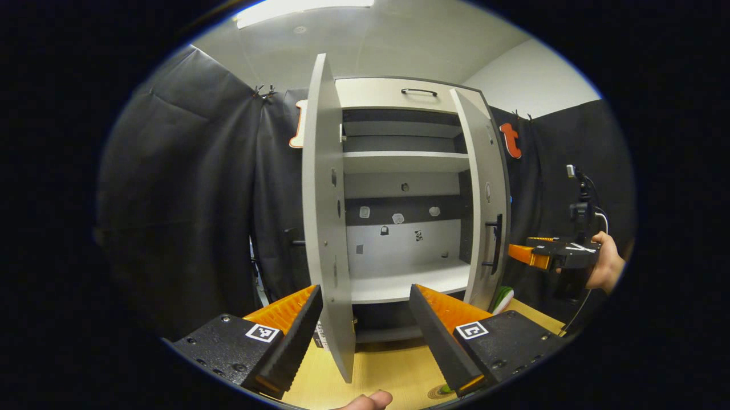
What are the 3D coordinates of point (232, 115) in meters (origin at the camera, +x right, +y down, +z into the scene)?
(-0.569, -0.457, 0.535)

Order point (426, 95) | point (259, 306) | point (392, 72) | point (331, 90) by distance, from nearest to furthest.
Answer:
point (331, 90) < point (426, 95) < point (259, 306) < point (392, 72)

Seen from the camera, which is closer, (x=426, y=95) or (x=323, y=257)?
(x=323, y=257)

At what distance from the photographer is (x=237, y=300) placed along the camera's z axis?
0.50 m

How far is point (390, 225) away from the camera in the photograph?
70.8cm

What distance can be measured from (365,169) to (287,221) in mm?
433

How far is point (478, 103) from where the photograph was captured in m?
0.44

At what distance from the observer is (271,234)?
0.73 m

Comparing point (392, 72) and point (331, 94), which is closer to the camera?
point (331, 94)

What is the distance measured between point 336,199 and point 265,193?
1.871 ft

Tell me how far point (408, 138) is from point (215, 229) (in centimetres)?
85.8

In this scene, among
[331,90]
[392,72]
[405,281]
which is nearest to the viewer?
[331,90]

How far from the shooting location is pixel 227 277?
490 mm

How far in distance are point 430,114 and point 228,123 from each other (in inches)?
30.33

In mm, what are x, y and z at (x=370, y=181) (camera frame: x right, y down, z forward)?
(26, -117, 708)

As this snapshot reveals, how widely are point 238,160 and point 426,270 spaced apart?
917mm

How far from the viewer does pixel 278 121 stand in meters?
0.76

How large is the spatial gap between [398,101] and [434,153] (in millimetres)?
205

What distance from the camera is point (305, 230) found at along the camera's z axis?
0.18 metres

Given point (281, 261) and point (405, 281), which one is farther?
point (281, 261)

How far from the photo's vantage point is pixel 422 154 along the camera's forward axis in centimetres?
47.0

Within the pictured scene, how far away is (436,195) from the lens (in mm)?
721

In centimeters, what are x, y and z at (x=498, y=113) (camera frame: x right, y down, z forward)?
(71.4, -57.3, 64.5)
